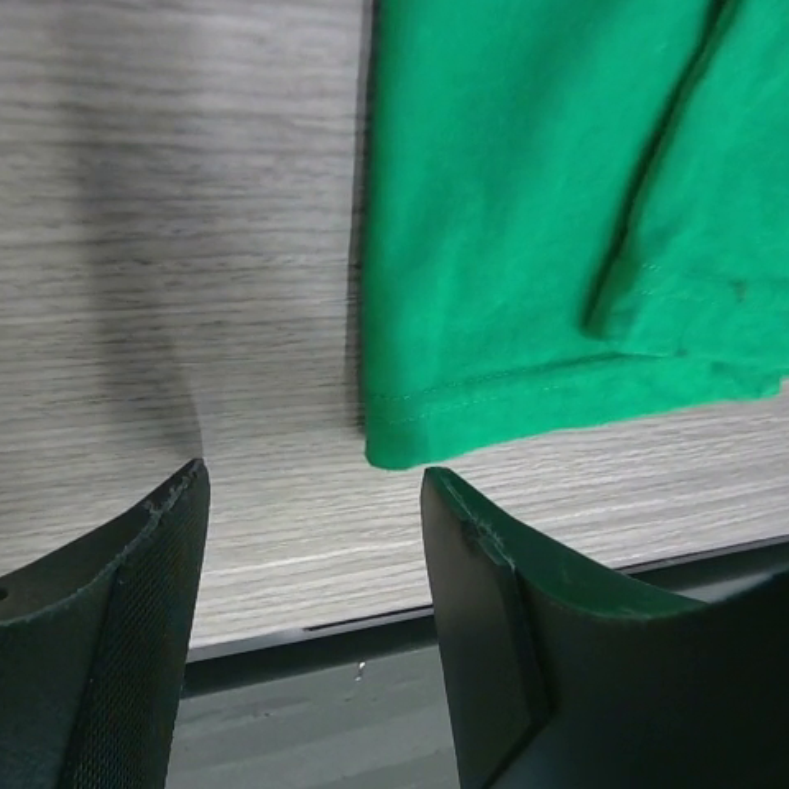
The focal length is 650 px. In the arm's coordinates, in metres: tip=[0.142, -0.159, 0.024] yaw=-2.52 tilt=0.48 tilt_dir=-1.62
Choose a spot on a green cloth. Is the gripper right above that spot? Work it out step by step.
Green cloth: at (520, 110)
Where the gripper would land: (302, 446)
Error right in the image ≈ 0.044 m
Error up in the image ≈ 0.077 m
Image right, in the arm's axes = (cos(yaw), sin(yaw)) = (cos(-2.52), sin(-2.52)) = (-0.813, -0.582)
Image up, in the arm's axes = (-sin(yaw), cos(yaw)) = (0.582, -0.813)
Move = error right · image right + error up · image up = 0.044 · (-0.813, -0.582) + 0.077 · (0.582, -0.813) = (0.009, -0.088) m
Goal = tip + move = (0.142, -0.159) + (0.009, -0.088) = (0.151, -0.247) m
Length of the move = √(0.009² + (-0.088)²) = 0.088 m
Lined up (within 0.02 m)? 0.088 ≥ 0.02, so no
